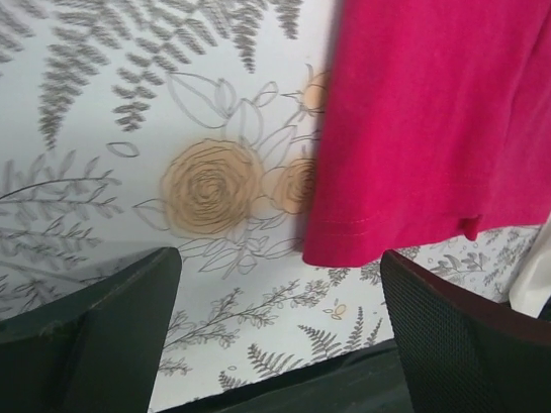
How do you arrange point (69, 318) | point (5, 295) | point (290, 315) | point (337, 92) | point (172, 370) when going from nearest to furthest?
point (69, 318) → point (5, 295) → point (337, 92) → point (172, 370) → point (290, 315)

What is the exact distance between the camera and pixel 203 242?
0.157 m

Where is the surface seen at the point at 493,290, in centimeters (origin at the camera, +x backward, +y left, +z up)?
(-32.5, -18.2, -7.0)

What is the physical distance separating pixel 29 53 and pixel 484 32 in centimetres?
18.0

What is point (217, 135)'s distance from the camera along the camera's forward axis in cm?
14.1

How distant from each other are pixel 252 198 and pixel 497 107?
0.135 meters

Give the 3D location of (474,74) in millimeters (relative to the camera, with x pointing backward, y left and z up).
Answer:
(-186, -95, 63)

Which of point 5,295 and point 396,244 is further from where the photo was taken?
point 396,244

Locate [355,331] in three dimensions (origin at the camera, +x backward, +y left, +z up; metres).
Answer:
(-0.244, -0.049, -0.078)

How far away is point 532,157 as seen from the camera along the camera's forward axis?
24.3 centimetres

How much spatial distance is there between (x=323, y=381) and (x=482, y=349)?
19.7 cm

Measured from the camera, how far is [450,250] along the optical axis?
25.9 cm

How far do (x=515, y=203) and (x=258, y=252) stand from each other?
183 mm

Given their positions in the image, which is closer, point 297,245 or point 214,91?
point 214,91

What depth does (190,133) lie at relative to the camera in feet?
0.443

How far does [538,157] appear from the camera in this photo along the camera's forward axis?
0.245m

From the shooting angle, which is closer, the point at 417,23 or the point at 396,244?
the point at 417,23

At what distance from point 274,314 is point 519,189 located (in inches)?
6.98

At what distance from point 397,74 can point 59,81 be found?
0.116 meters

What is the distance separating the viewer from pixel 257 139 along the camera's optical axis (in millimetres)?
149

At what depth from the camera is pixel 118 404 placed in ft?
0.315

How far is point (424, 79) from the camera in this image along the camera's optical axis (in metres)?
0.167

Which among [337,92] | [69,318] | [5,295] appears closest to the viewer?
[69,318]
